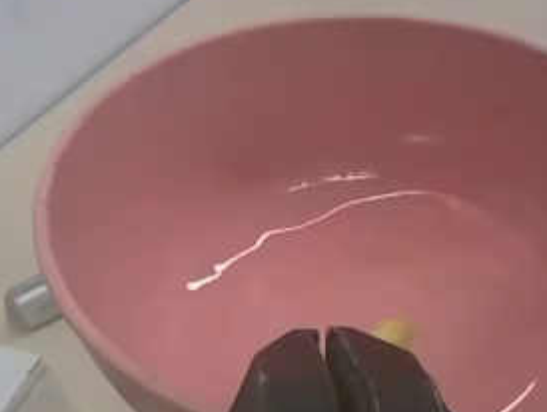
### The spot at <232, 95> or the spot at <182, 1>: which one is farther away from the camera?
The spot at <182, 1>.

### Can you tell if the spot at <46, 47> is more than 50 centimeters away from the camera? (Y/N)
Y.

### Estimate the true distance between the spot at <398, 301> and the spot at <182, 1>. Round it.
60 centimeters.

### Need to know if the spot at <398, 301> is further from the camera than the spot at <22, 107>. (Y/N)
N.

### how far behind the spot at <100, 243>, depth-wise, is the spot at <78, 59>? Round it.
48 centimeters.

